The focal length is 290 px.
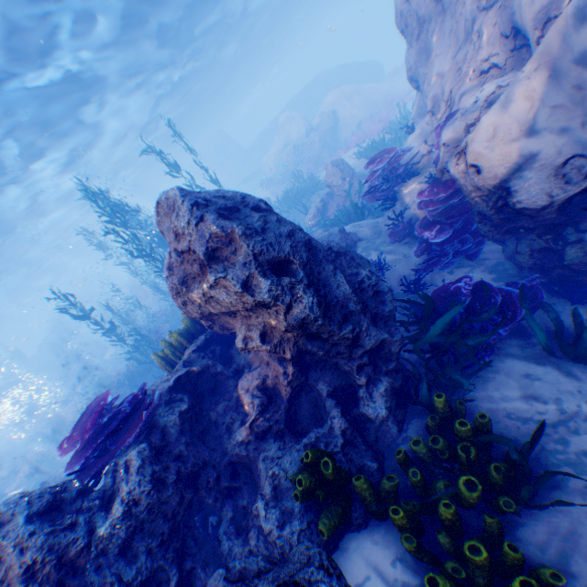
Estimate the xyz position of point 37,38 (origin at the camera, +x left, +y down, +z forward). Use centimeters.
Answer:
(972, -968, 1112)

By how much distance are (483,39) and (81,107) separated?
1995cm

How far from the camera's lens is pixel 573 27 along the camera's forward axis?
12.0ft

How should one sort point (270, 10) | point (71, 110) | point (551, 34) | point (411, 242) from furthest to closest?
point (270, 10) > point (71, 110) > point (411, 242) > point (551, 34)

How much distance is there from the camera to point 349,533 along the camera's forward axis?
11.1 feet

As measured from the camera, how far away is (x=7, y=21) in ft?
32.2

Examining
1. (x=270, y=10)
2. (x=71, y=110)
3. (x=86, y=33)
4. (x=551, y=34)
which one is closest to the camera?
(x=551, y=34)

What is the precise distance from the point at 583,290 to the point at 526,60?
15.5ft

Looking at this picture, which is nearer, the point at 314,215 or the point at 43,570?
the point at 43,570

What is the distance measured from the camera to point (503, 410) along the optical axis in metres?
3.81

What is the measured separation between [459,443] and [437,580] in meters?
1.27

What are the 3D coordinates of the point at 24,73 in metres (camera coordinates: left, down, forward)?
(10.98, -8.96, 11.97)

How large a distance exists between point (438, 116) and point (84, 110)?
1965 cm

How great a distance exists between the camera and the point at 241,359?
5367 millimetres

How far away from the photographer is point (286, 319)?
370 centimetres

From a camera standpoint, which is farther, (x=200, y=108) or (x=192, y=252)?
(x=200, y=108)

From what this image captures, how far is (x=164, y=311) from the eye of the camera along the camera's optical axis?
1803cm

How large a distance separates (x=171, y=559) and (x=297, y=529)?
1519 mm

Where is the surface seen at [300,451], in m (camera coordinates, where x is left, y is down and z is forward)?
(-0.09, 2.09, 3.88)

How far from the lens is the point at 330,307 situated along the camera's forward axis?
13.1ft

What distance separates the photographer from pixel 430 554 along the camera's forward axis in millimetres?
2828

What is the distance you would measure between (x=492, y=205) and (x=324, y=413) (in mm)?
4193

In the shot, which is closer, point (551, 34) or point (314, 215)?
point (551, 34)
